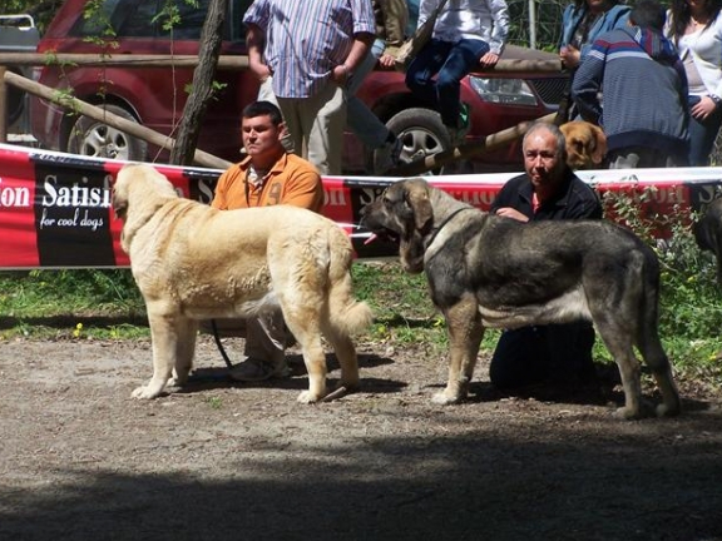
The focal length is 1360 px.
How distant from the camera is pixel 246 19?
1048 cm

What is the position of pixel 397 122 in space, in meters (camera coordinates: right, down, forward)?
(0.36, -1.43, 13.11)

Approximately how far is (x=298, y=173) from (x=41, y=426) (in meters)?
2.21

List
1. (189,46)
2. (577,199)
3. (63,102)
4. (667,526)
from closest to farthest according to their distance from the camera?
(667,526), (577,199), (63,102), (189,46)

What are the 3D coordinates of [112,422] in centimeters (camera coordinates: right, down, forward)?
(-135, 83, 739)

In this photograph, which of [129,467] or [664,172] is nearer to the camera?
[129,467]

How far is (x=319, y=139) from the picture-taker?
408 inches

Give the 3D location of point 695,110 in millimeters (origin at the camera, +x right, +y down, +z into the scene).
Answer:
(2543, -1216, 10363)

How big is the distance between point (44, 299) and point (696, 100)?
527cm

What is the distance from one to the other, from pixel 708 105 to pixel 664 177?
117 centimetres

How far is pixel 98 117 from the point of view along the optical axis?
11639mm

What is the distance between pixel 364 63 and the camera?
11.0m

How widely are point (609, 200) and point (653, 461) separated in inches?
123

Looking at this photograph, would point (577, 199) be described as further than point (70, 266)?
No

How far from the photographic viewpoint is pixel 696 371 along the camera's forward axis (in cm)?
833

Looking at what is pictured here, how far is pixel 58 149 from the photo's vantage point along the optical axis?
542 inches

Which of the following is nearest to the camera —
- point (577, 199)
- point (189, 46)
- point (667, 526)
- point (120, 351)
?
point (667, 526)

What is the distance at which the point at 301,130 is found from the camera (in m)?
10.5

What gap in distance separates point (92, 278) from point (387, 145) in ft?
9.02

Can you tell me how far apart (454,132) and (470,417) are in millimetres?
4689

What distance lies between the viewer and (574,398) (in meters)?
7.97

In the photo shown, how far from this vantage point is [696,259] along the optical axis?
9.19 m
